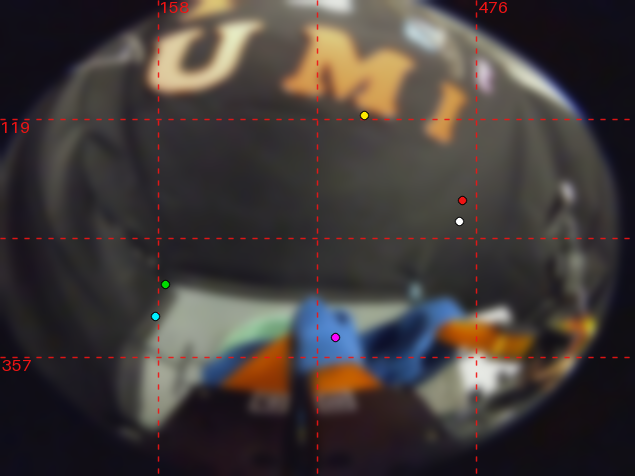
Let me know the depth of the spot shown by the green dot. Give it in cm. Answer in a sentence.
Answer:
The spot shown by the green dot sits about 87.8 centimetres away.
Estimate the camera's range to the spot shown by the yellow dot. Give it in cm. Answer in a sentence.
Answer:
The camera is 49.4 centimetres from the spot shown by the yellow dot.
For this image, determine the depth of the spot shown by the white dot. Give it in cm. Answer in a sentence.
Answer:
That's 82.3 centimetres.
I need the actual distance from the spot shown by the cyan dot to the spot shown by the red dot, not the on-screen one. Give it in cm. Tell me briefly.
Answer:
Approximately 154.8 centimetres.
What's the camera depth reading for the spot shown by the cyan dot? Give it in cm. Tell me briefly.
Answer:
74.1 centimetres from the camera.
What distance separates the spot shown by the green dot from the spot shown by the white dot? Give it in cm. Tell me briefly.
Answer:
Looks like 151.0 centimetres.
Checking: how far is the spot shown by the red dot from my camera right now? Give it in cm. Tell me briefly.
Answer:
74.3 centimetres.
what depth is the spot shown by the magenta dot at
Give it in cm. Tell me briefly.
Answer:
11.5 centimetres or so.
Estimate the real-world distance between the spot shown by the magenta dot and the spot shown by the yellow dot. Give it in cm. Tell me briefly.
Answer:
Best guess: 60.9 centimetres.
